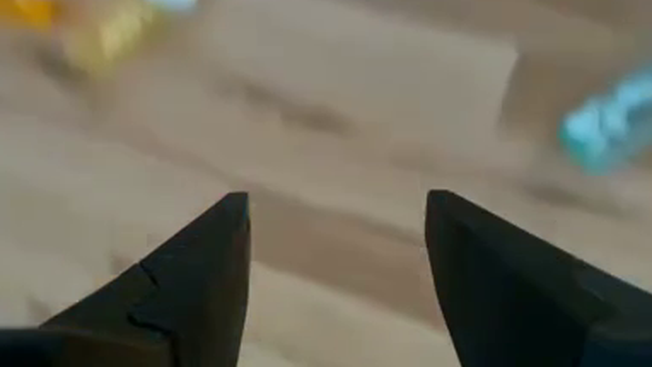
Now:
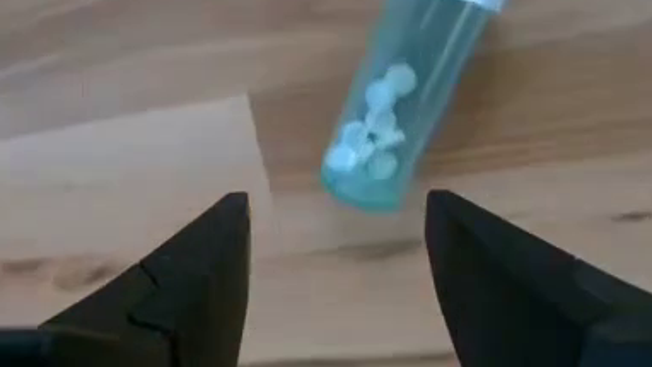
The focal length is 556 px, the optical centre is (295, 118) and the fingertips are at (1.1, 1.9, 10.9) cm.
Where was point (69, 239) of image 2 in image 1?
[310, 90]
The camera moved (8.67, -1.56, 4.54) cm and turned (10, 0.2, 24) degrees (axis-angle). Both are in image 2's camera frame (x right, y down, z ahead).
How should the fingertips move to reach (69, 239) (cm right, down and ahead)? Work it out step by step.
In image 1: (310, 90)
Lens distortion: small
Without the rotation = (310, 90) rotated by (-10, -0.2, -24) degrees = (316, 181)
Parallax in x = 316 − 69 = 247 px
Pixels from centre = 316 − 295 = 21 px
Depth = (focal length × move right − pixels from centre × move ahead) ÷ parallax = (556 × 8.67 − 21 × 4.54) ÷ 247 = (4820.52 − 95.34) ÷ 247 = 4725.18 ÷ 247 = 19.1 cm
Right of the camera = (x − centre x) × depth ÷ focal length = (69 − 295) × 19.1 ÷ 556 = -7.8 cm
Down from the camera = (y − centre y) × depth ÷ focal length = (239 − 118) × 19.1 ÷ 556 = 4.2 cm
Offset = (right, down, depth) − fingertips = (-7.8, 4.2, 19.1) − (1.1, 1.9, 10.9) = (-8.9, 2.3, 8.2) cm
Between the fingers? no
